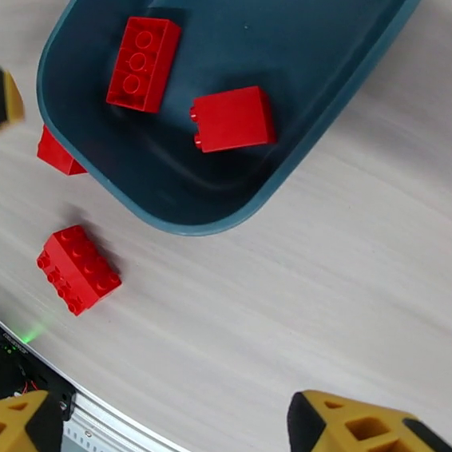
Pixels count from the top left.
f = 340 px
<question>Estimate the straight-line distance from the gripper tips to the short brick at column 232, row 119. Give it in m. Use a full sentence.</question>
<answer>The separation between the fingertips and the short brick at column 232, row 119 measures 0.144 m.</answer>
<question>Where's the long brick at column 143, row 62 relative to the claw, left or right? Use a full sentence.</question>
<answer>The side of the gripper that the long brick at column 143, row 62 is on is the left.</answer>
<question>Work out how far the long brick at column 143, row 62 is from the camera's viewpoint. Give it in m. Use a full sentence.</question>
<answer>The long brick at column 143, row 62 sits 0.196 m from the camera.</answer>
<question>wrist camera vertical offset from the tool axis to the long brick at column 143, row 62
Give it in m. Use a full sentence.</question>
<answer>The TCP, moving up or down in the tool frame to center on the long brick at column 143, row 62, needs to go 0.103 m up.</answer>
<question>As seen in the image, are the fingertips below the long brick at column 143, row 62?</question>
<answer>Yes.</answer>
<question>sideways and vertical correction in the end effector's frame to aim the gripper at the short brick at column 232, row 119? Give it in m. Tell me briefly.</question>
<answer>The gripper should go 0.025 m right and 0.068 m up.</answer>
